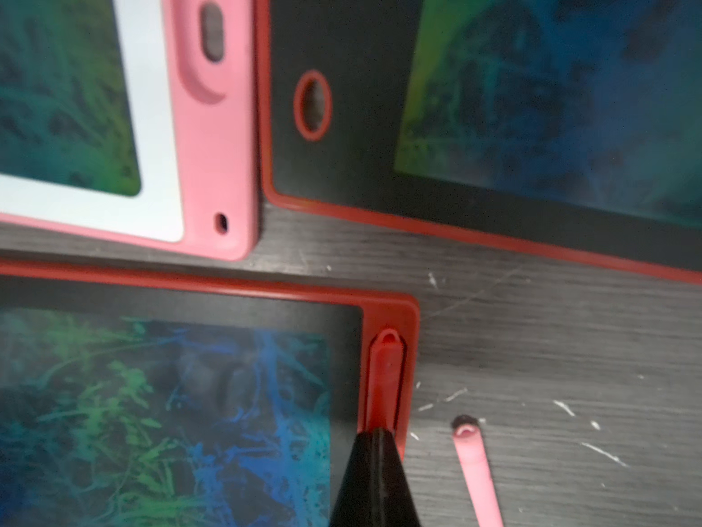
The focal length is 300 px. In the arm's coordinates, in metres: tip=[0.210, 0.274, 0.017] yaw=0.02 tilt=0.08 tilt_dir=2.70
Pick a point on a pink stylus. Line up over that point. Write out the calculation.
Pink stylus: pixel (466, 433)
Spot straight below the gripper: (384, 442)
Gap right in the picture ≈ 0.026 m
Gap up in the picture ≈ 0.001 m
Picture right, in the arm's axes = (cos(yaw), sin(yaw)) = (cos(0.02), sin(0.02)) = (1.000, 0.020)
Picture up, in the arm's axes = (-sin(yaw), cos(yaw)) = (-0.020, 1.000)
Move = gap right * picture right + gap up * picture up = 0.026 * (1.000, 0.020) + 0.001 * (-0.020, 1.000) = (0.026, 0.002) m
Target = tip + move = (0.210, 0.274) + (0.026, 0.002) = (0.236, 0.276) m
Distance to move = sqrt(0.026^2 + 0.002^2) = 0.026 m
Lined up before the move (within 0.02 m)? 0.026 >= 0.02, so no
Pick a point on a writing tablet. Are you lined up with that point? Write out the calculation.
Writing tablet: pixel (610, 134)
Spot straight below the gripper: (384, 442)
Gap right in the picture ≈ 0.044 m
Gap up in the picture ≈ 0.084 m
Picture right, in the arm's axes = (cos(yaw), sin(yaw)) = (cos(0.02), sin(0.02)) = (1.000, 0.020)
Picture up, in the arm's axes = (-sin(yaw), cos(yaw)) = (-0.020, 1.000)
Move = gap right * picture right + gap up * picture up = 0.044 * (1.000, 0.020) + 0.084 * (-0.020, 1.000) = (0.042, 0.085) m
Target = tip + move = (0.210, 0.274) + (0.042, 0.085) = (0.252, 0.359) m
Distance to move = sqrt(0.042^2 + 0.085^2) = 0.095 m
Lined up (within 0.02 m)? 0.095 >= 0.02, so no
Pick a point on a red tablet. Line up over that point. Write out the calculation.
Red tablet: pixel (169, 402)
Spot straight below the gripper: (384, 442)
Gap right in the picture ≈ -0.066 m
Gap up in the picture ≈ 0.012 m
Picture right, in the arm's axes = (cos(yaw), sin(yaw)) = (cos(0.02), sin(0.02)) = (1.000, 0.020)
Picture up, in the arm's axes = (-sin(yaw), cos(yaw)) = (-0.020, 1.000)
Move = gap right * picture right + gap up * picture up = -0.066 * (1.000, 0.020) + 0.012 * (-0.020, 1.000) = (-0.066, 0.011) m
Target = tip + move = (0.210, 0.274) + (-0.066, 0.011) = (0.144, 0.285) m
Distance to move = sqrt((-0.066)^2 + 0.011^2) = 0.067 m
Lined up before the move (within 0.02 m)? 0.067 >= 0.02, so no
